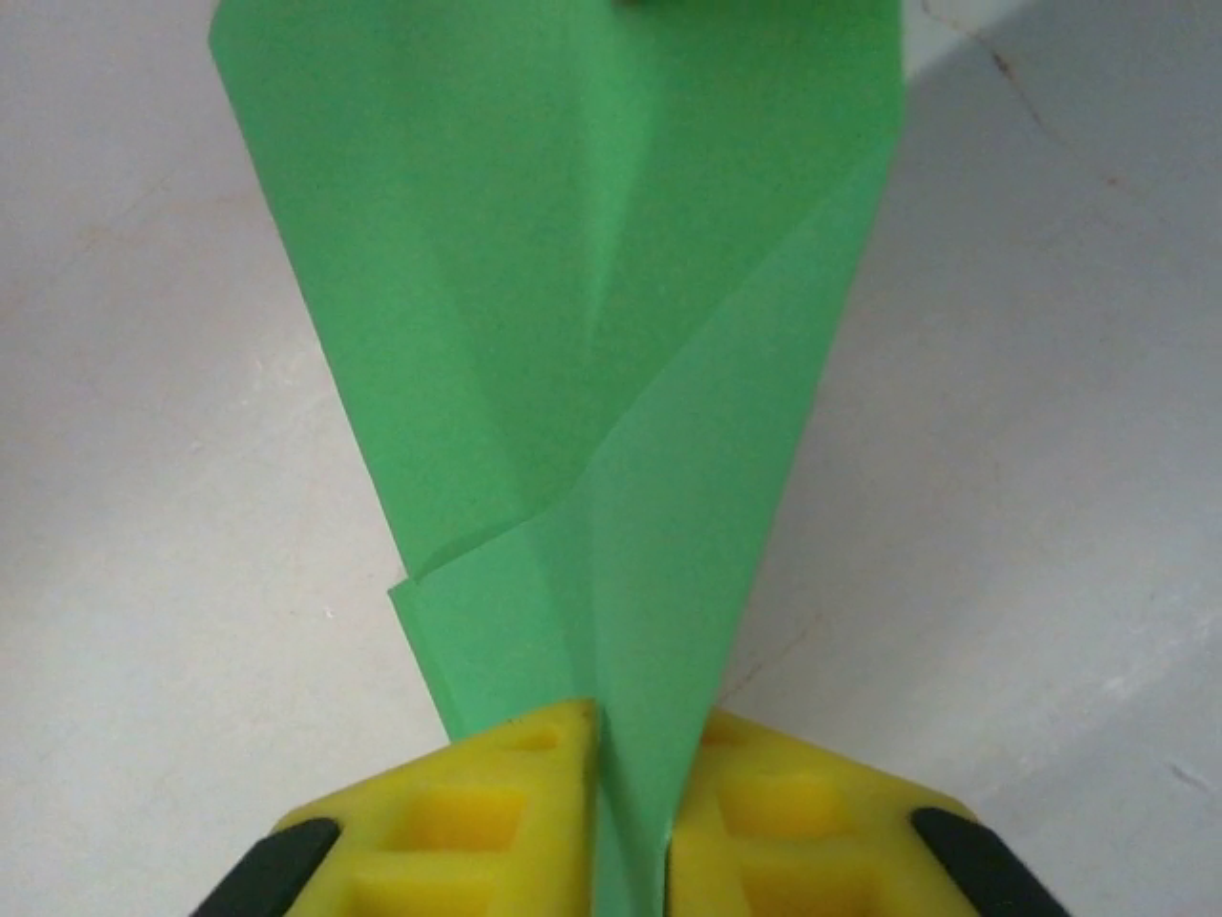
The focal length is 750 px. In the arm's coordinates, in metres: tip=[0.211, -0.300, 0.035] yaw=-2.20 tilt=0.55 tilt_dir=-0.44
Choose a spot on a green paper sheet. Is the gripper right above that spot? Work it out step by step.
Green paper sheet: pixel (575, 220)
Where the gripper would land: (640, 699)
Offset right in the picture: about -0.009 m
Offset up in the picture: about 0.075 m
Picture right, in the arm's axes = (cos(yaw), sin(yaw)) = (cos(-2.20), sin(-2.20)) = (-0.589, -0.808)
Picture up, in the arm's axes = (-sin(yaw), cos(yaw)) = (0.808, -0.589)
Move = offset right * picture right + offset up * picture up = -0.009 * (-0.589, -0.808) + 0.075 * (0.808, -0.589) = (0.066, -0.037) m
Goal = tip + move = (0.211, -0.300) + (0.066, -0.037) = (0.277, -0.337) m
Distance to move = sqrt(0.066^2 + (-0.037)^2) = 0.076 m
Lined up (within 0.02 m)? 0.076 >= 0.02, so no
